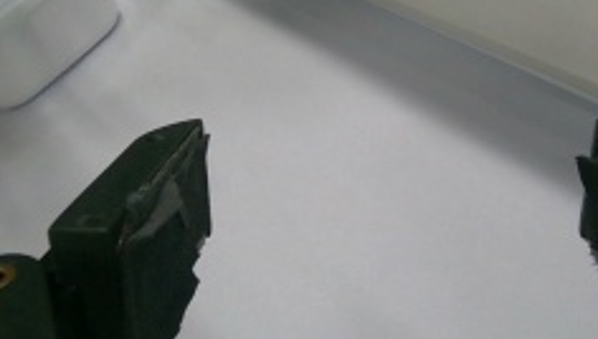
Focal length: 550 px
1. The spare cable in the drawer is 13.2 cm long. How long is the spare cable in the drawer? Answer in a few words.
13.2 cm
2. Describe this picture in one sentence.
Two dark gripper fingers reach in over a plain pale surface, with a white rounded object partly visible in the top left corner and a pale edge at the top right.
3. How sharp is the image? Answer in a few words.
Somewhat soft and grainy.
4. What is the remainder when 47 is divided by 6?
The remainder is 5.
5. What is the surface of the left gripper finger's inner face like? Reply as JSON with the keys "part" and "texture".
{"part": "left gripper finger", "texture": "worn, with ragged edges"}
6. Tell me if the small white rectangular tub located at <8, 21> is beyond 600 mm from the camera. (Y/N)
N
